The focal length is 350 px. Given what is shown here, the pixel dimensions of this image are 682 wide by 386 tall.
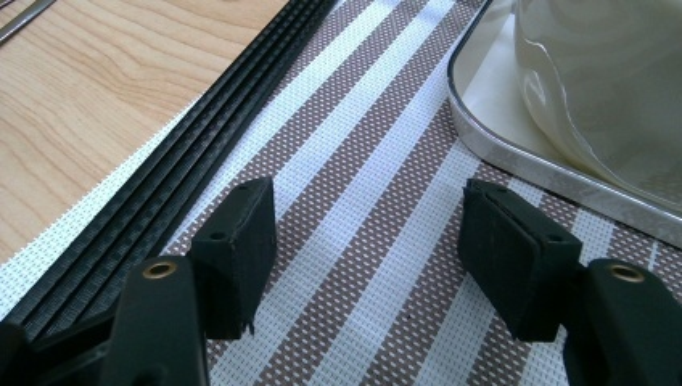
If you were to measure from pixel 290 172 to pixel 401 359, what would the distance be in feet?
0.22

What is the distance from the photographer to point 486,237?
3.18 inches

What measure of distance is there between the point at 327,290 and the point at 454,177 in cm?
5.7

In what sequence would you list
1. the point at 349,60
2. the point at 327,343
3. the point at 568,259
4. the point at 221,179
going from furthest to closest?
the point at 349,60
the point at 221,179
the point at 327,343
the point at 568,259

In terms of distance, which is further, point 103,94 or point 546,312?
point 103,94

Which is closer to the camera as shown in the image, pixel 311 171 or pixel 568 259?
pixel 568 259

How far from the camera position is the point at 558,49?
0.285ft

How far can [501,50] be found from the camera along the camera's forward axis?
149 mm

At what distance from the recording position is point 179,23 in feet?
0.53

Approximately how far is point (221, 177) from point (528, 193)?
0.10 metres

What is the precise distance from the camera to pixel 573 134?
0.321 ft

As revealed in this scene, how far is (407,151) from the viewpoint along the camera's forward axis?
125 millimetres

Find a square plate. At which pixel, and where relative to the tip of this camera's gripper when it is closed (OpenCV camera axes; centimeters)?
[515,151], offset (4.4, -1.9, -0.8)

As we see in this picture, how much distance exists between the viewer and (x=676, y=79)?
0.07 metres

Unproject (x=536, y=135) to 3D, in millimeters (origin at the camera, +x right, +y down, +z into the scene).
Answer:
(71, -21, 125)

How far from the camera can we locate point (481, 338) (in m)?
0.09

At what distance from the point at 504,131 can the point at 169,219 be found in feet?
0.39

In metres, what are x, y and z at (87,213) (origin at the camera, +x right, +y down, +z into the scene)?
(-0.082, 0.007, 0.112)

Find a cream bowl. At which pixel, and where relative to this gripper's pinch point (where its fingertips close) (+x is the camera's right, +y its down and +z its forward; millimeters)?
(612, 89), offset (54, -30, -33)
